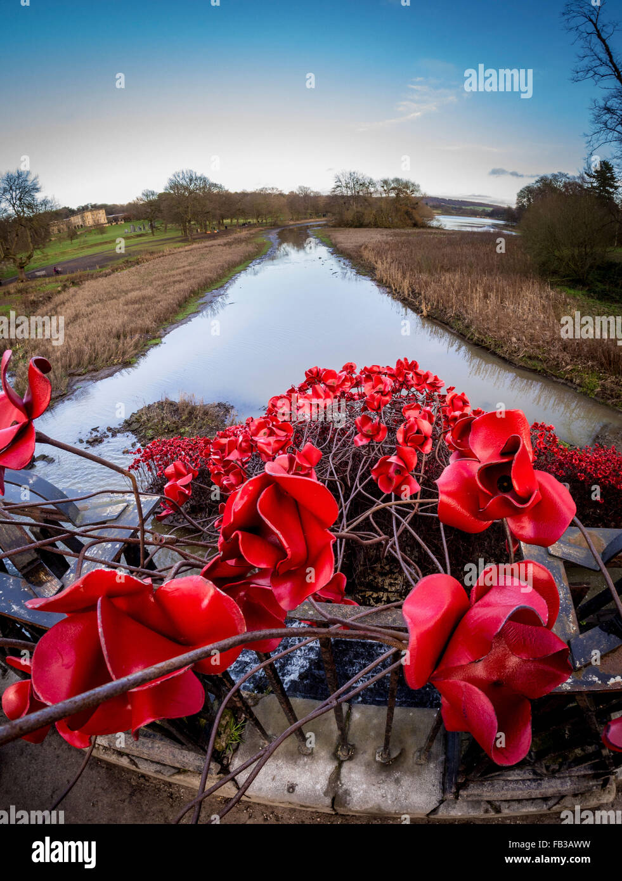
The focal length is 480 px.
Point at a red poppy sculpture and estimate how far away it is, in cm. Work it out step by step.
Position in the image: (488, 652)
Endpoints: (483, 573), (504, 763)
Span in pixels = √((504 - 483)² + (763 - 573)²) = 191 px
Real span ≈ 10.1 cm
Depth = focal length × real span / span in pixels = 480 × 10.1 / 191 = 25.4 cm
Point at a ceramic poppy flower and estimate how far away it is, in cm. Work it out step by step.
Position in the image: (126, 648)
Endpoints: (2, 705), (237, 606)
Span in pixels = √((237 - 2)² + (705 - 606)²) = 255 px
Real span ≈ 12.5 cm
Depth = focal length × real span / span in pixels = 480 × 12.5 / 255 = 23.5 cm
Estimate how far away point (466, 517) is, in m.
0.307
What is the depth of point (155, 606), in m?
0.237
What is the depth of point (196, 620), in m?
0.238
